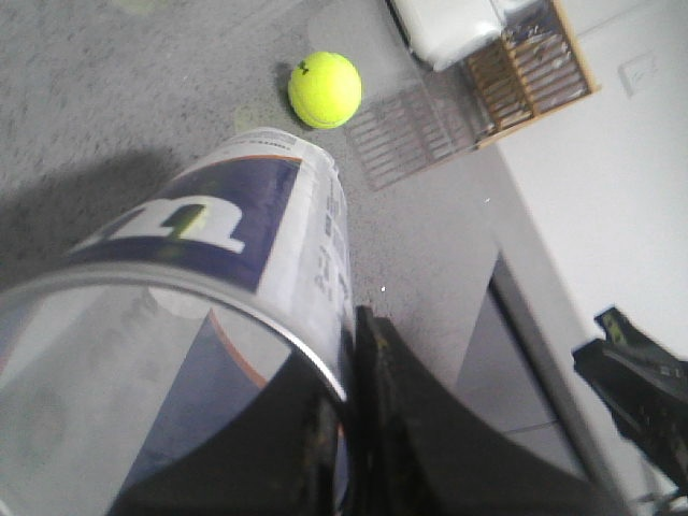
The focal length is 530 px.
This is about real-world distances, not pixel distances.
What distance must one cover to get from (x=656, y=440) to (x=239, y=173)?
32.6 centimetres

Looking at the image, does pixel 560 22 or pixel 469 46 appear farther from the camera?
pixel 560 22

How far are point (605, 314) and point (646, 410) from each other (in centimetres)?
9.1

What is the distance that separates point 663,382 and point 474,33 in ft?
2.52

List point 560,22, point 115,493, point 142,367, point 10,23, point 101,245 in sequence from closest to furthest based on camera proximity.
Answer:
point 101,245, point 115,493, point 142,367, point 10,23, point 560,22

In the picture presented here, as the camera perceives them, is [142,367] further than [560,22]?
No

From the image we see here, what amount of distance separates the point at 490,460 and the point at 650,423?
33.4 cm

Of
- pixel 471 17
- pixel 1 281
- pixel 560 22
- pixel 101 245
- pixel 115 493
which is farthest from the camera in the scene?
pixel 560 22

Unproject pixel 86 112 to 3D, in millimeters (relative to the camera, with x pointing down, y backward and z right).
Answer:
(-63, -275, -134)

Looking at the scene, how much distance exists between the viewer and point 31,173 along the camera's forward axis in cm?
23.7

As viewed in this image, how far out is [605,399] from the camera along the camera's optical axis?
1.096ft

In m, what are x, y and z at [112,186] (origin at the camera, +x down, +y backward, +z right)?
(-0.024, -0.273, -0.120)

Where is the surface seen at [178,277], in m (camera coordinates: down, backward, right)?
(0.007, -0.087, -0.027)

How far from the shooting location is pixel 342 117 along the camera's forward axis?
0.46 metres

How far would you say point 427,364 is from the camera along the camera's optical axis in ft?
1.75

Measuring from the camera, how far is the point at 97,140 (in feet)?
0.90

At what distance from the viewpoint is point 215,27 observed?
1.362ft

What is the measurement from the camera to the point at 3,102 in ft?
0.78

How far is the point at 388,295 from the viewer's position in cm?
51.2

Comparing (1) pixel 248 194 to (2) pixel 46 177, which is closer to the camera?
(1) pixel 248 194

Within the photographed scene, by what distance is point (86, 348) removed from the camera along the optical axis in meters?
0.14

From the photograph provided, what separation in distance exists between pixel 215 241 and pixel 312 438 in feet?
0.14

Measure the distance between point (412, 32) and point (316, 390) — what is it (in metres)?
0.95
